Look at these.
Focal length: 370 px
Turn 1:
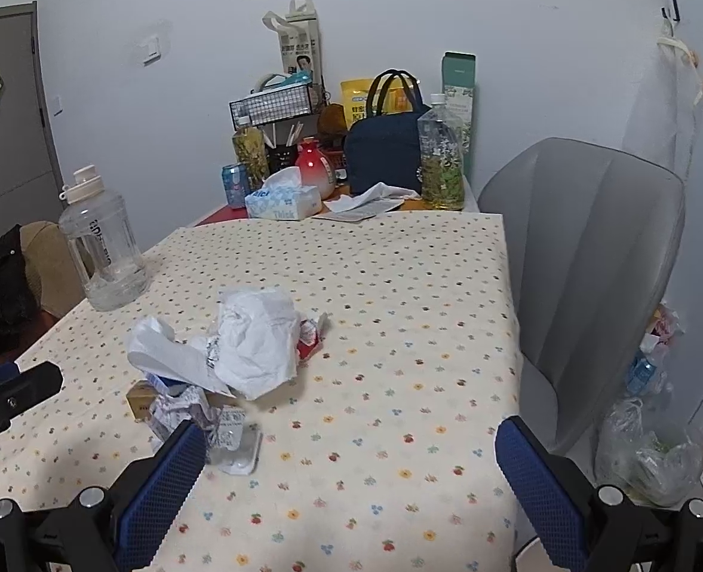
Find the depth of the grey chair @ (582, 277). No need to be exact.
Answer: 0.57 m
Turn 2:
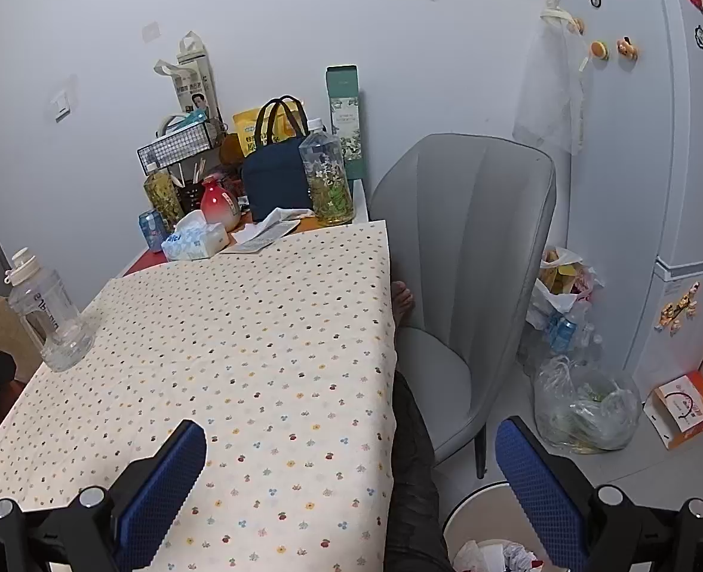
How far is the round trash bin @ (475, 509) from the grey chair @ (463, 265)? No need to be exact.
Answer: 0.48 m
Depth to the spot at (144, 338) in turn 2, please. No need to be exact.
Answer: 0.55 m
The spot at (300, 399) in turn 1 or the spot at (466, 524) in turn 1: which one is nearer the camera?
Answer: The spot at (466, 524) in turn 1
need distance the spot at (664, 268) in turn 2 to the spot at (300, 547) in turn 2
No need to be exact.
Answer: 1.00 m
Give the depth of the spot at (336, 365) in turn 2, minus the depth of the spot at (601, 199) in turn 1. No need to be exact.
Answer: -0.12 m
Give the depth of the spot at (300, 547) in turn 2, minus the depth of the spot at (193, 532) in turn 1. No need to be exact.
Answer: 0.04 m
